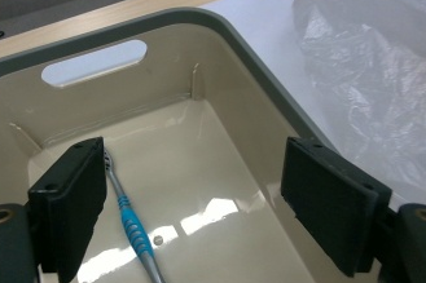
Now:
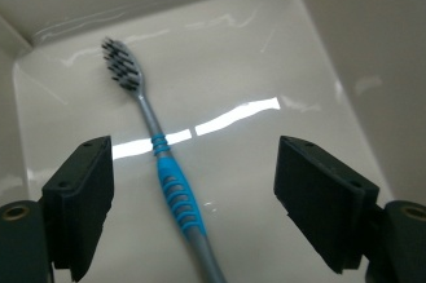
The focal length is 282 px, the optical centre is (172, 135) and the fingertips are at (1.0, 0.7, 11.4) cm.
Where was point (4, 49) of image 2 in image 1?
[24, 152]
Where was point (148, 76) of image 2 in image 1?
[115, 161]
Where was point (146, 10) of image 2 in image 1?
[114, 122]
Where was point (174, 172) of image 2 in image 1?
[132, 217]
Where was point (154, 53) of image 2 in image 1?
[119, 148]
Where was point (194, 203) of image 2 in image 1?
[146, 237]
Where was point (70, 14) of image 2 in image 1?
[65, 127]
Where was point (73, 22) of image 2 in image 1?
[67, 132]
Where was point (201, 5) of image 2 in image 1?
[148, 116]
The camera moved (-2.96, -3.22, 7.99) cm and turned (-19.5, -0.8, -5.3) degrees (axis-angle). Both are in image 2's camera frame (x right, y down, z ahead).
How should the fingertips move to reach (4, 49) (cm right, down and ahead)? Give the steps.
Match in image 1: (24, 152)
Lens distortion: small
Without the rotation = (24, 152) rotated by (19.5, 0.8, 5.3) degrees = (26, 40)
Disparity in x = 26 - 4 = 22 px
Pixels from centre = 26 - 172 = -146 px
Depth = (focal length · move right - pixels from centre · move ahead) / disparity = (282 · (-2.96) - (-146) · 7.99) / 22 = (-834.72 - (-1166.54)) / 22 = 331.82 / 22 = 15.1 cm
Right of the camera = (x - centre x) · depth / focal length = (4 - 172) · 15.1 / 282 = -9.0 cm
Down from the camera = (y - centre y) · depth / focal length = (49 - 135) · 15.1 / 282 = -4.6 cm
Offset = (right, down, depth) - fingertips = (-9.0, -4.6, 15.1) - (1.0, 0.7, 11.4) = (-10.0, -5.3, 3.7) cm
Between the fingers? no
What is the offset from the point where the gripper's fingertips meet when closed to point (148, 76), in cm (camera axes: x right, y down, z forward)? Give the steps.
Match in image 1: (115, 161)
Lens distortion: small
Without the rotation = (115, 161) rotated by (19.5, 0.8, 5.3) degrees = (120, 58)
Disparity in x = 120 - 148 = -28 px
Pixels from centre = 120 - 172 = -52 px
Depth = (focal length · move right - pixels from centre · move ahead) / disparity = (282 · (-2.96) - (-52) · 7.99) / (-28) = (-834.72 - (-415.48)) / (-28) = -419.24 / (-28) = 15.0 cm
Right of the camera = (x - centre x) · depth / focal length = (148 - 172) · 15.0 / 282 = -1.3 cm
Down from the camera = (y - centre y) · depth / focal length = (76 - 135) · 15.0 / 282 = -3.1 cm
Offset = (right, down, depth) - fingertips = (-1.3, -3.1, 15.0) - (1.0, 0.7, 11.4) = (-2.3, -3.8, 3.6) cm
Between the fingers? no
